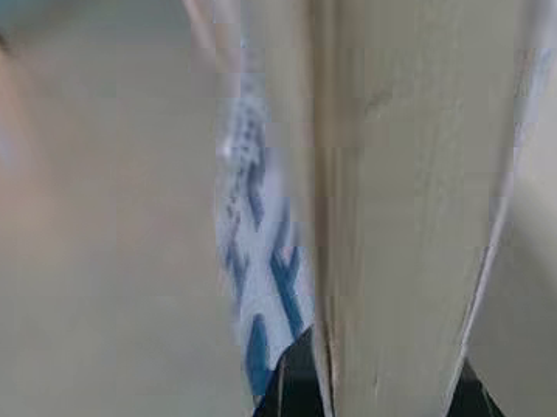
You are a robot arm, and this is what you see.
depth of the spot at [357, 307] Somewhere near 0.061m.
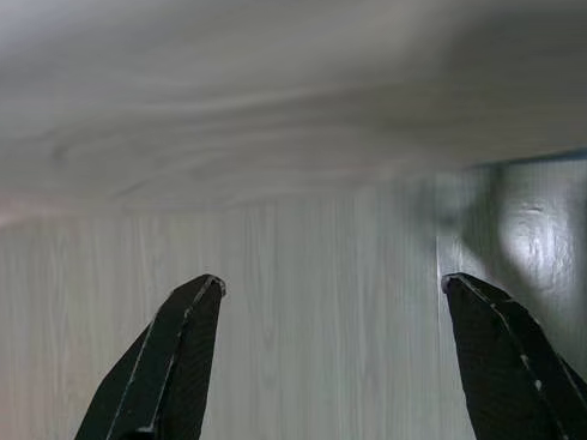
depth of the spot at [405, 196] Somewhere near 0.572m.
